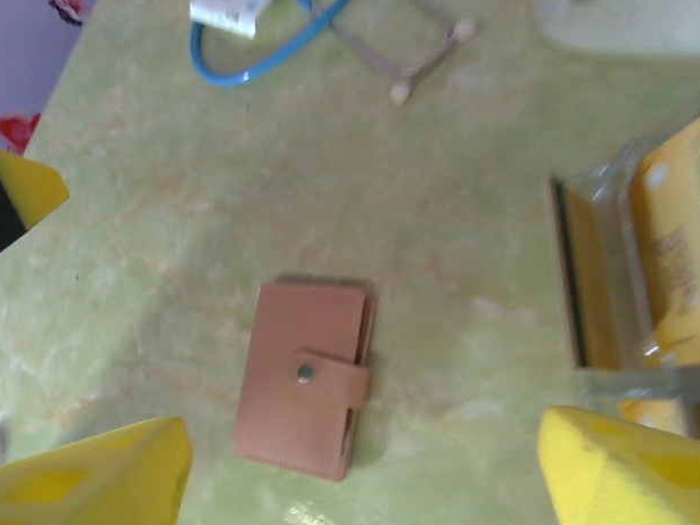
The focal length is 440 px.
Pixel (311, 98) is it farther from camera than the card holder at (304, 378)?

yep

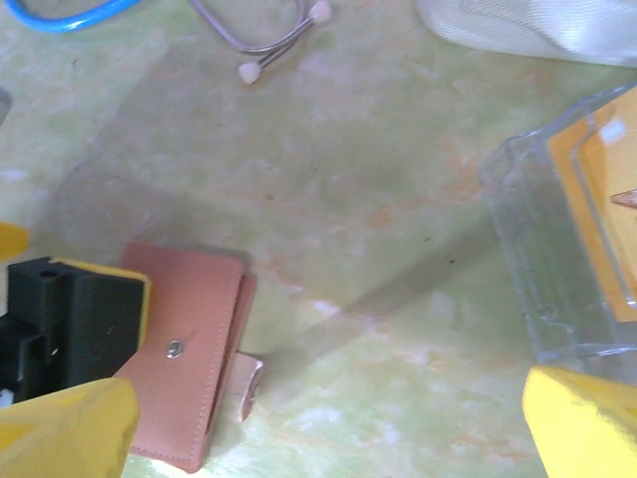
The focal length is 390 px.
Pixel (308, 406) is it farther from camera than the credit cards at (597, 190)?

yep

